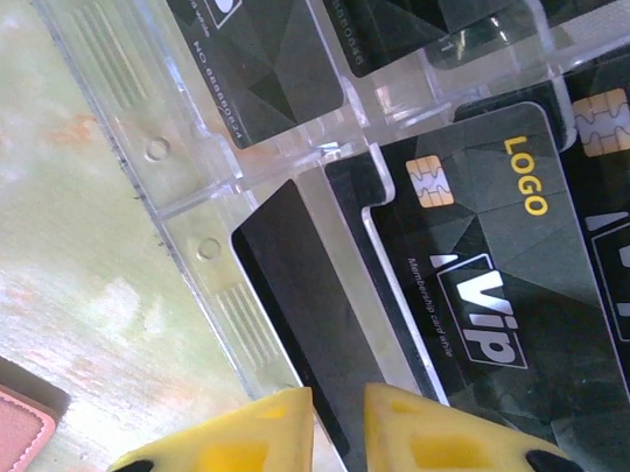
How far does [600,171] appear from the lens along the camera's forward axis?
0.081 m

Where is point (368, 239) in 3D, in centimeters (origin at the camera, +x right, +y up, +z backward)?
(1.2, -0.1, -10.6)

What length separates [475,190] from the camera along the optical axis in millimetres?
86

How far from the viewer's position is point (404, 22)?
0.081 m

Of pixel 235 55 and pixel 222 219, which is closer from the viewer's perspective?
pixel 235 55

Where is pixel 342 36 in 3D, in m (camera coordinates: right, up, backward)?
(0.005, 0.040, -0.089)

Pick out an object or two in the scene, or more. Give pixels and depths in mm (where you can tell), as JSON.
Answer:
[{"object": "plain black card", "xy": [303, 297]}, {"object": "clear plastic tray", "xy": [187, 122]}, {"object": "credit cards", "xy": [502, 262], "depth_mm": 89}]

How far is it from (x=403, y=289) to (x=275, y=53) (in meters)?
0.060

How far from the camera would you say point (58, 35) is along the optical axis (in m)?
0.137

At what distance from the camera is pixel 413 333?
0.371 ft

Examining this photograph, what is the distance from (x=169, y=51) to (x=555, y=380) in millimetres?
141

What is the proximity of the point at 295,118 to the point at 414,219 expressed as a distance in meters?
0.033

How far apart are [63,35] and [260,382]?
0.132m

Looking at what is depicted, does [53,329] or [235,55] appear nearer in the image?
[235,55]

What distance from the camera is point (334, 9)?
0.088 metres

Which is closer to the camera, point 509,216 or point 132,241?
point 509,216

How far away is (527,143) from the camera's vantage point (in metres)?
0.076

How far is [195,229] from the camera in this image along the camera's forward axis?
0.155 metres
